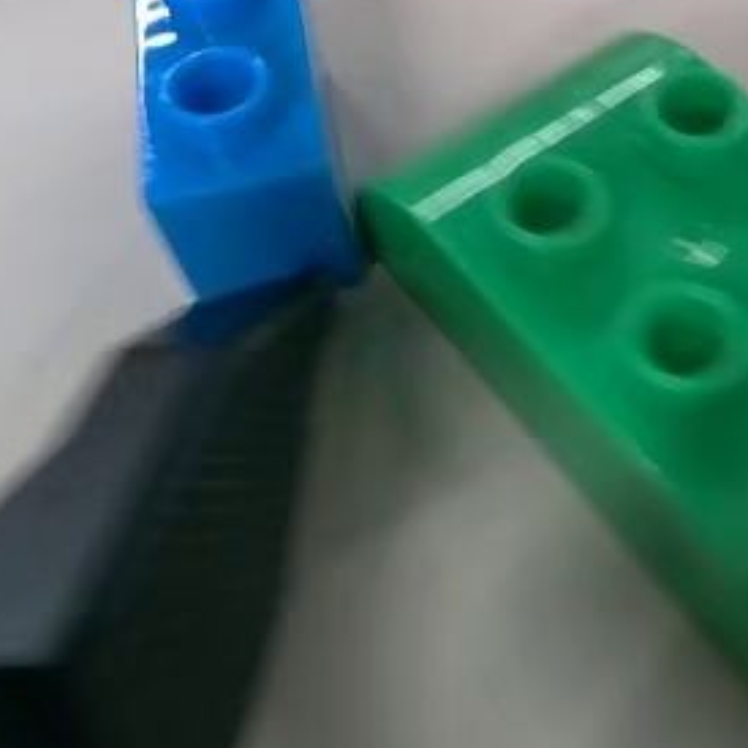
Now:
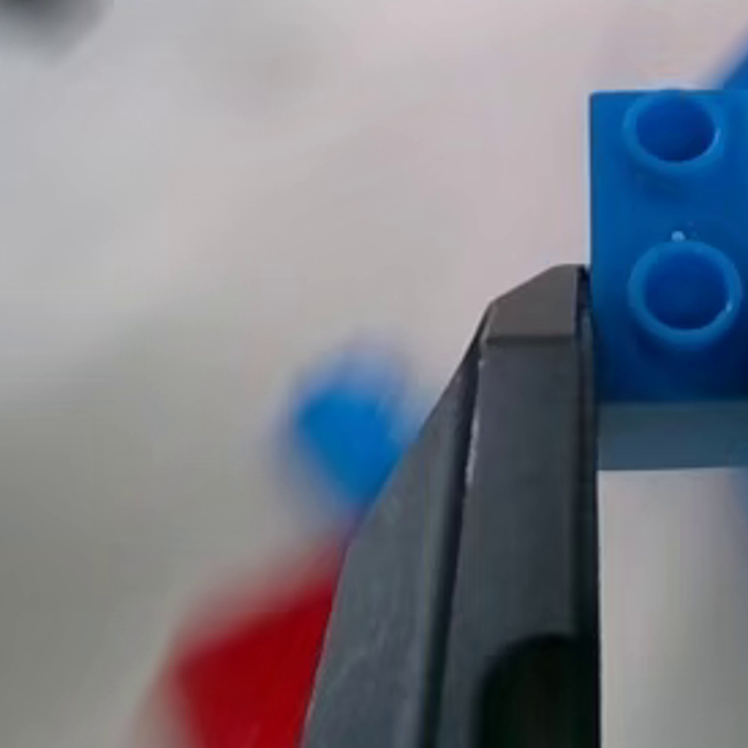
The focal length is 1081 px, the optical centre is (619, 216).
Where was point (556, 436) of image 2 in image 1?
on the gripper
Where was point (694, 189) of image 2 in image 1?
moved
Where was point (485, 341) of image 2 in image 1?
on the gripper
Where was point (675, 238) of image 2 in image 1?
moved
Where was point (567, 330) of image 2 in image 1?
on the gripper
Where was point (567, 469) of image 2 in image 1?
on the gripper
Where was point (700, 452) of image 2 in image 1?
on the gripper
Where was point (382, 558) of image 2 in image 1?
on the gripper
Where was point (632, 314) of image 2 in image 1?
on the gripper
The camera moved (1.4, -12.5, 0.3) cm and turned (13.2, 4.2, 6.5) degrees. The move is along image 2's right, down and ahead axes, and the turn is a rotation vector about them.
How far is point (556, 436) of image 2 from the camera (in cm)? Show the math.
Same point in image 1: it moves with the camera, so can't triangulate
Depth ≈ 6.9 cm
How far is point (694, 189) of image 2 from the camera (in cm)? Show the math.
Same point in image 1: it moved, so can't triangulate
Depth ≈ 10.2 cm
